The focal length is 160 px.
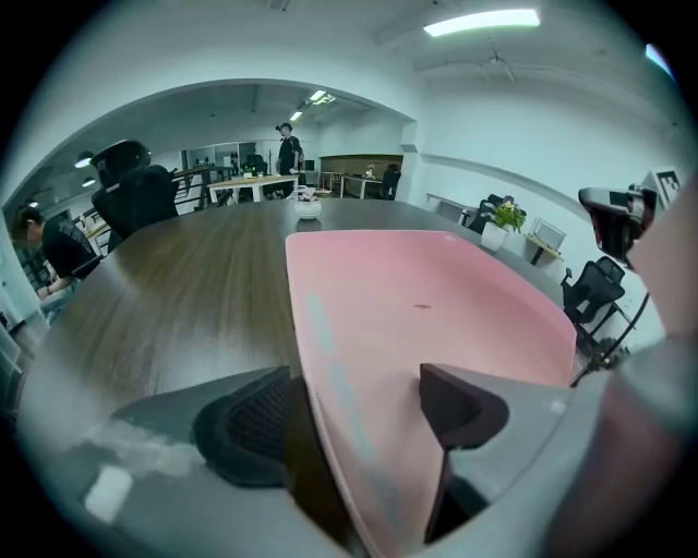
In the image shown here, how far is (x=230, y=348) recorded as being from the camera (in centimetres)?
11.0

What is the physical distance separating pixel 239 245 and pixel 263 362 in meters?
0.223

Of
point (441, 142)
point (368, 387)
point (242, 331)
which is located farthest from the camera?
point (441, 142)

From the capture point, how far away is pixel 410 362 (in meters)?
0.117

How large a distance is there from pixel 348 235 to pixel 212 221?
36.5 centimetres

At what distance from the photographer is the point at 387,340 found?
0.434 feet

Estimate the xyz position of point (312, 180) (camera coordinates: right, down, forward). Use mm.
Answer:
(-1580, -4045, 5676)

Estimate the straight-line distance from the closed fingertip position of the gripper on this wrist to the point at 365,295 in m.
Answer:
0.076

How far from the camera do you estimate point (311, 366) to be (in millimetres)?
108

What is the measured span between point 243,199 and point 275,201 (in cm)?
442.0

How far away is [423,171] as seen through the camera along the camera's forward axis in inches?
109.72

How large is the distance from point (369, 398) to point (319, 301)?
0.098 metres

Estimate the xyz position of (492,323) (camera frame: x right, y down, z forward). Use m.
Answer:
(0.164, 0.046, 0.158)

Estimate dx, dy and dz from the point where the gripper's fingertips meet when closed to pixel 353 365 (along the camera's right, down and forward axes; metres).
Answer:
(-0.007, 0.006, 0.002)

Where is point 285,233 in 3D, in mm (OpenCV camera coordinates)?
(-130, -96, 293)

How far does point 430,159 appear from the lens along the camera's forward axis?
8.435 ft

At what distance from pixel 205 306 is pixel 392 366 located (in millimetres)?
187

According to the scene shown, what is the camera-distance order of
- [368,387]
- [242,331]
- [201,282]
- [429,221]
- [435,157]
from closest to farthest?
[368,387]
[242,331]
[201,282]
[429,221]
[435,157]

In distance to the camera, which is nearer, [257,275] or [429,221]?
[257,275]

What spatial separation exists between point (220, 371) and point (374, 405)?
0.367 ft

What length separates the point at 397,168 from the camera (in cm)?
302.0

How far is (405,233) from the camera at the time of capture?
0.345 meters

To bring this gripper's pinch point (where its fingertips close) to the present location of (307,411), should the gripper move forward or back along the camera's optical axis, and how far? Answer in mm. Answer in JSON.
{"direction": "back", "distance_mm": 24}

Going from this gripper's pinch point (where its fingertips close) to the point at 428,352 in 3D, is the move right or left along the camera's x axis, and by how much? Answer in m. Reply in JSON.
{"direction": "right", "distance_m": 0.055}

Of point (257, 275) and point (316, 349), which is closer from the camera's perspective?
point (316, 349)

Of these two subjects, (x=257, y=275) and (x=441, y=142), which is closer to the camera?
(x=257, y=275)

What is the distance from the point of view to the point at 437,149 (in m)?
2.279
